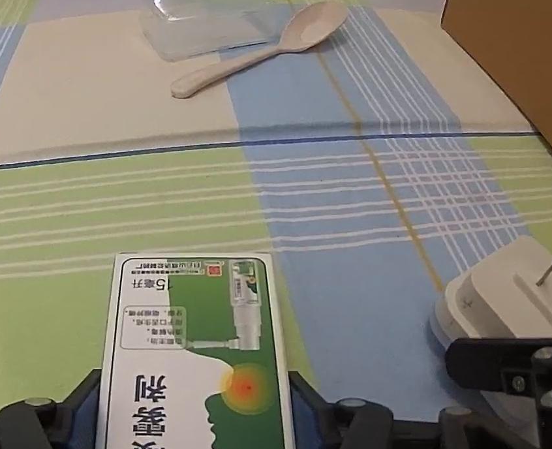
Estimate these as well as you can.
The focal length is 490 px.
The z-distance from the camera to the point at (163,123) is 26.9 cm.
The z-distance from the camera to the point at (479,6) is 35.8 cm.
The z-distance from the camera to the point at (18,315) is 18.0 cm.
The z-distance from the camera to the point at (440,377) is 19.0 cm.
